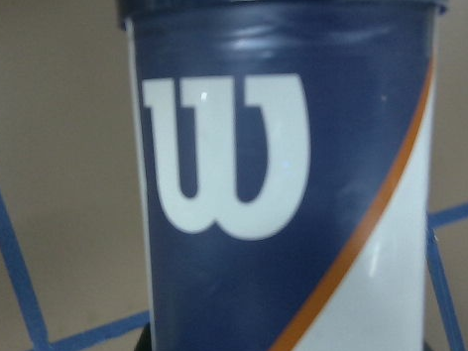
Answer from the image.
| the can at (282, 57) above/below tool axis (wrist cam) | up: 3.4 in |
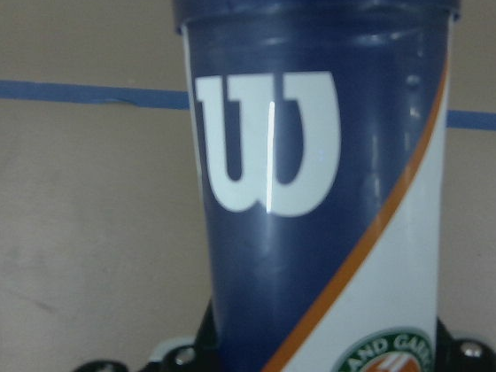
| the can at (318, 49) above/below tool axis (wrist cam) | up: 3.5 in |
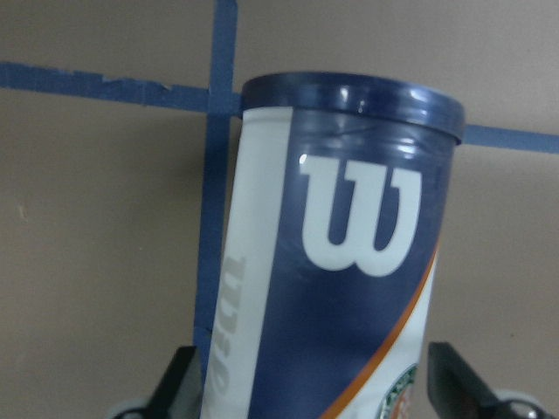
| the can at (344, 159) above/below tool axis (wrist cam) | up: 3.0 in |
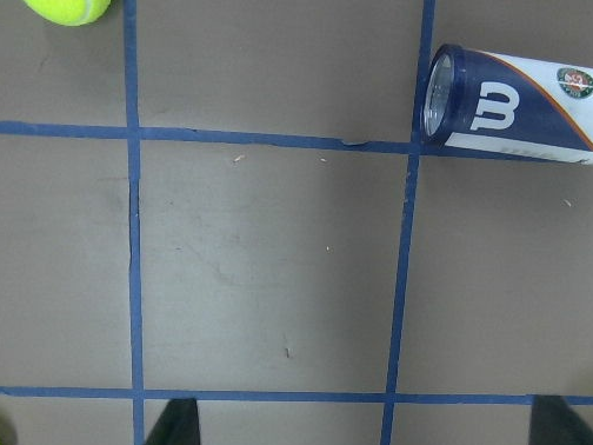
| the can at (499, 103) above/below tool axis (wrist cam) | up: 4.3 in |
